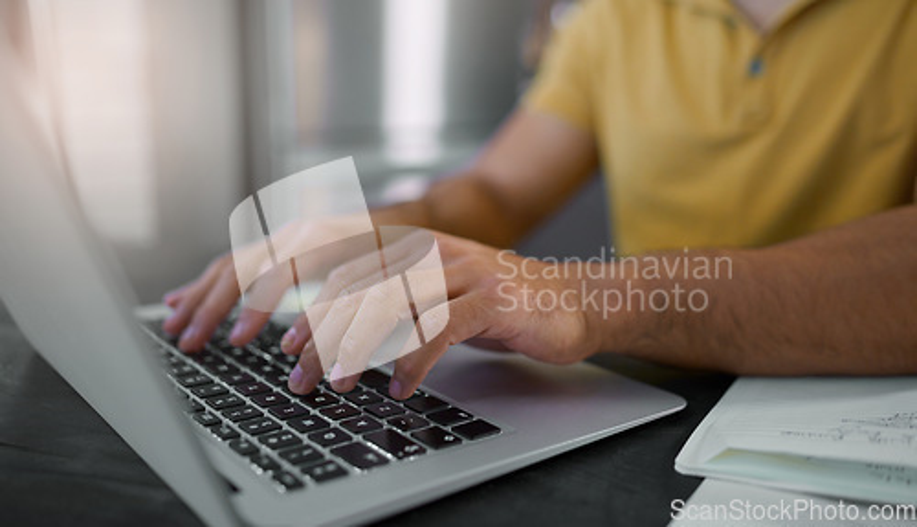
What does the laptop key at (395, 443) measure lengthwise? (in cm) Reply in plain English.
Along its longest axis, the laptop key at (395, 443) measures 3 cm.

